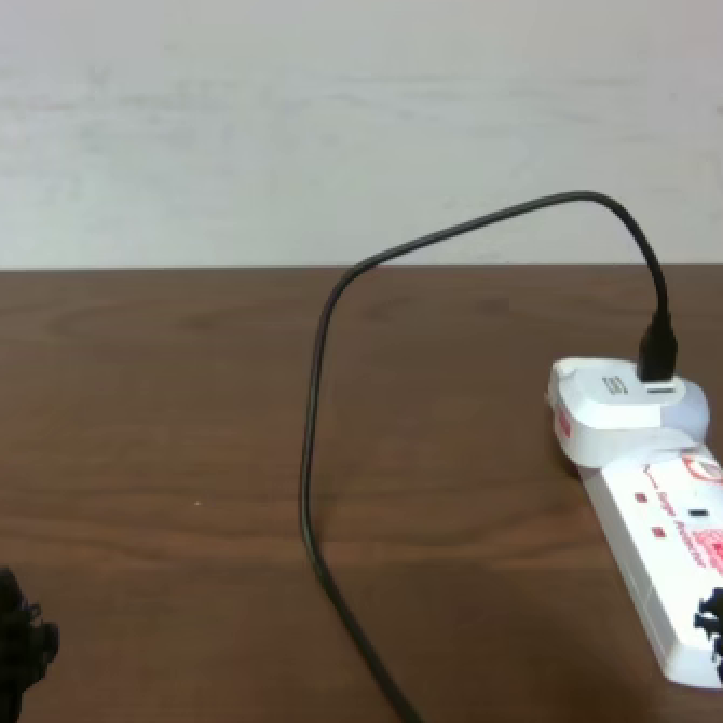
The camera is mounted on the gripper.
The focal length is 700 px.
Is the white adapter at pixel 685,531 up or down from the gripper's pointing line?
The gripper should go down.

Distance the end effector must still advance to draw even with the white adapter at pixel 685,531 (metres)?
0.17 m in the pointing direction.

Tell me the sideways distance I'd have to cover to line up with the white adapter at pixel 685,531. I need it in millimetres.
135 mm right, more or less.

